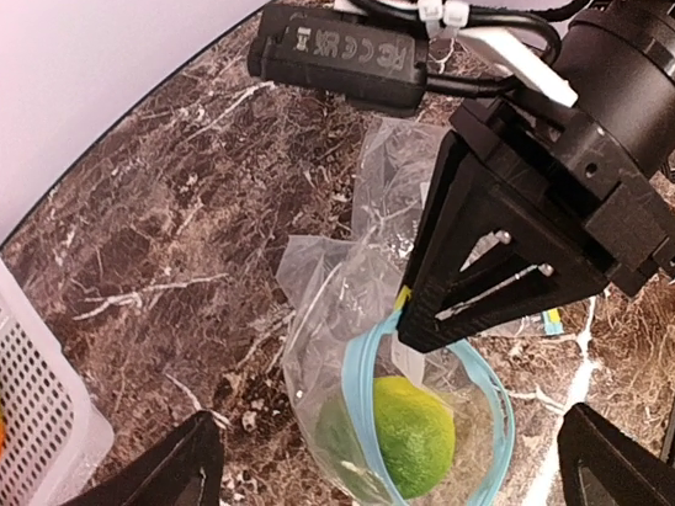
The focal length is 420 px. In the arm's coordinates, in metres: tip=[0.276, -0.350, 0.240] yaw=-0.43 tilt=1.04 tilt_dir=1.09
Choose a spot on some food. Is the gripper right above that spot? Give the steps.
Food: pixel (415, 431)
Where the gripper would land: (367, 461)
Gap right in the picture ~ 0.020 m
Gap up in the picture ~ 0.011 m
Picture right, in the arm's axes = (cos(yaw), sin(yaw)) = (cos(-0.43), sin(-0.43)) = (0.909, -0.417)
Picture up, in the arm's axes = (-sin(yaw), cos(yaw)) = (0.417, 0.909)
Move = gap right * picture right + gap up * picture up = 0.020 * (0.909, -0.417) + 0.011 * (0.417, 0.909) = (0.023, 0.002) m
Goal = tip + move = (0.276, -0.350) + (0.023, 0.002) = (0.299, -0.348) m
Length of the move = sqrt(0.023**2 + 0.002**2) = 0.023 m
Lined up (within 0.02 m)? 0.023 >= 0.02, so no
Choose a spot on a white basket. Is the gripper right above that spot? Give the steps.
White basket: pixel (46, 426)
Where the gripper would land: (367, 461)
Gap right in the picture ~ -0.290 m
Gap up in the picture ~ -0.012 m (as if seen from straight overhead; perspective puts the point's pixel above the landing spot)
Picture right, in the arm's axes = (cos(yaw), sin(yaw)) = (cos(-0.43), sin(-0.43)) = (0.909, -0.417)
Picture up, in the arm's axes = (-sin(yaw), cos(yaw)) = (0.417, 0.909)
Move = gap right * picture right + gap up * picture up = -0.290 * (0.909, -0.417) + (-0.012) * (0.417, 0.909) = (-0.269, 0.110) m
Goal = tip + move = (0.276, -0.350) + (-0.269, 0.110) = (0.007, -0.240) m
Length of the move = sqrt((-0.269)**2 + 0.110**2) = 0.291 m
Lined up (within 0.02 m)? 0.291 >= 0.02, so no
